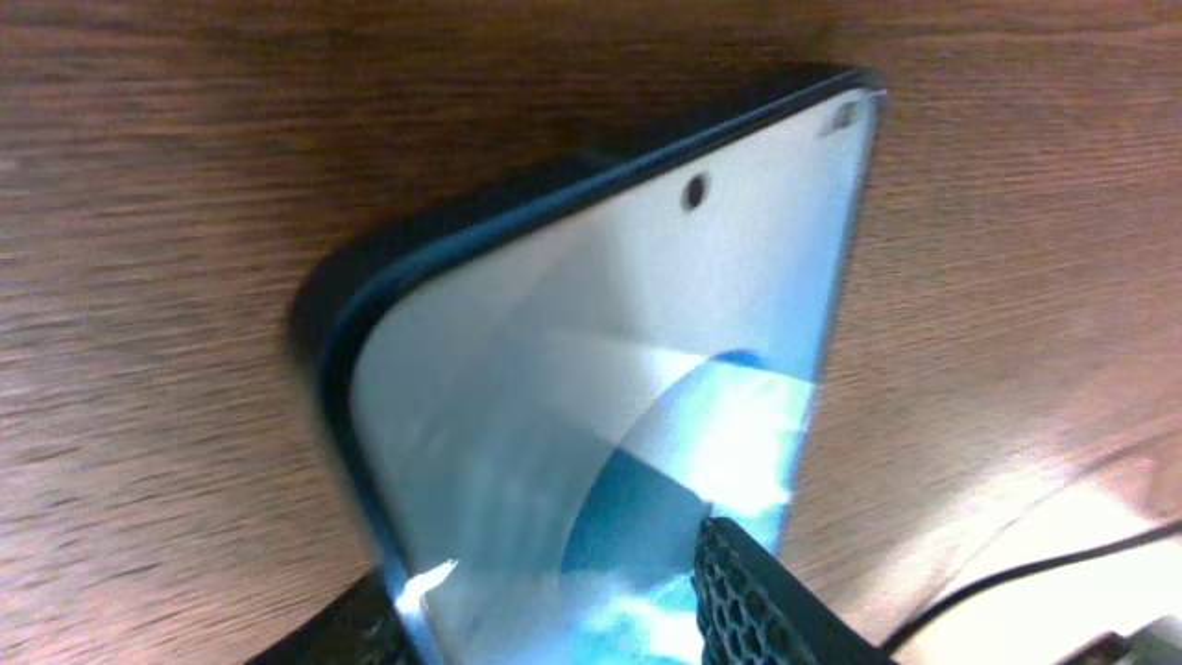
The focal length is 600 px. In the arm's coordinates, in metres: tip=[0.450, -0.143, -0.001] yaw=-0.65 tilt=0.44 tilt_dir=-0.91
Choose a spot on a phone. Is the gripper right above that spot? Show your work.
Phone: pixel (560, 338)
Spot straight below the gripper: (586, 546)
Error right in the image ≈ -0.004 m
Error up in the image ≈ 0.041 m
Image right, in the arm's axes = (cos(yaw), sin(yaw)) = (cos(-0.65), sin(-0.65)) = (0.796, -0.605)
Image up, in the arm's axes = (-sin(yaw), cos(yaw)) = (0.605, 0.796)
Move = error right · image right + error up · image up = -0.004 · (0.796, -0.605) + 0.041 · (0.605, 0.796) = (0.022, 0.035) m
Target = tip + move = (0.450, -0.143) + (0.022, 0.035) = (0.472, -0.108) m
Distance to move = √(0.022² + 0.035²) = 0.041 m
Lined up (within 0.02 m)? 0.041 ≥ 0.02, so no
